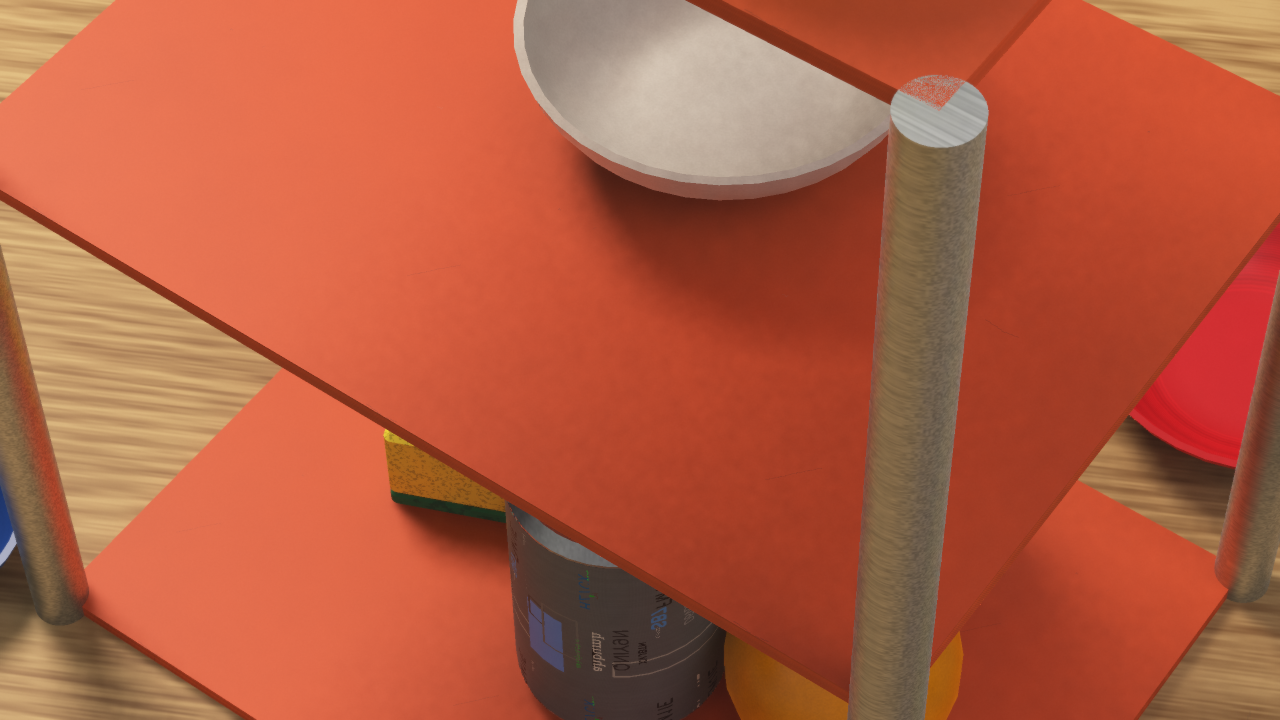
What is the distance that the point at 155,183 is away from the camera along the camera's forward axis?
3.215ft

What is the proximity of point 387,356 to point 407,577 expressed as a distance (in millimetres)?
249

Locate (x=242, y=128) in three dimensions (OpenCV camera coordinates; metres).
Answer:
(-0.119, -0.069, 0.993)

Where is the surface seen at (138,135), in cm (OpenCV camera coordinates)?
(-15.0, -6.7, 99.2)

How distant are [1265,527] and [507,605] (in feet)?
0.866

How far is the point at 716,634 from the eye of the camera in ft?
3.655

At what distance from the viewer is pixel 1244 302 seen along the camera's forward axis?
124.9 centimetres

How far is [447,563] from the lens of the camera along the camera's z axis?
117.9 centimetres

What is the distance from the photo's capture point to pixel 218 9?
102.3cm

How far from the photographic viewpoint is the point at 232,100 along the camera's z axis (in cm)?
100.0

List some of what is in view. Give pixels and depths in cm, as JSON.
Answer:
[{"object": "bowl", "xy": [689, 98], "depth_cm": 99.2}]

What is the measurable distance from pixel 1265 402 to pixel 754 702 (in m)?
0.193

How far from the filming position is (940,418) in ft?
2.458

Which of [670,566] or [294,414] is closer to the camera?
[670,566]

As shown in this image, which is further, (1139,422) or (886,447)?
(1139,422)

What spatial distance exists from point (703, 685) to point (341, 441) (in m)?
0.175

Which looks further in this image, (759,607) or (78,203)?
(78,203)

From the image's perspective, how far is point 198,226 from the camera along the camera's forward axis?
0.970 m
